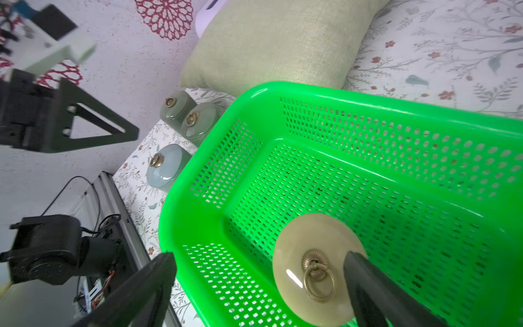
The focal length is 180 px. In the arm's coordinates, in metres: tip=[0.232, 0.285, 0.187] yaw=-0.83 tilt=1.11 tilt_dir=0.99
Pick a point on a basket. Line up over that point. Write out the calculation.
Basket: at (339, 94)
Going straight down, the gripper lands at: (299, 274)
Offset right in the image ≈ 0.069 m
Offset up in the image ≈ 0.172 m
Image right, in the arm's axes = (cos(yaw), sin(yaw)) = (cos(-0.83), sin(-0.83)) = (0.675, -0.738)
Image up, in the arm's axes = (-sin(yaw), cos(yaw)) = (0.738, 0.675)
Move = offset right * image right + offset up * image up = 0.069 * (0.675, -0.738) + 0.172 * (0.738, 0.675) = (0.174, 0.065) m
New position = tip + move = (0.232, 0.285) + (0.174, 0.065) = (0.406, 0.350) m
Length of the move = sqrt(0.174^2 + 0.065^2) = 0.186 m
Already lined up (within 0.02 m)? 0.186 >= 0.02, so no
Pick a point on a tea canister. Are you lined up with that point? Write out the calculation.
Tea canister: at (317, 269)
Going straight down, the gripper lands at: (299, 274)
Offset right in the image ≈ 0.015 m
Offset up in the image ≈ 0.004 m
Image right, in the arm's axes = (cos(yaw), sin(yaw)) = (cos(-0.83), sin(-0.83)) = (0.675, -0.738)
Image up, in the arm's axes = (-sin(yaw), cos(yaw)) = (0.738, 0.675)
Move = offset right * image right + offset up * image up = 0.015 * (0.675, -0.738) + 0.004 * (0.738, 0.675) = (0.013, -0.008) m
New position = tip + move = (0.232, 0.285) + (0.013, -0.008) = (0.245, 0.277) m
Length of the move = sqrt(0.013^2 + (-0.008)^2) = 0.015 m
Lined up (within 0.02 m)? 0.015 < 0.02, so yes
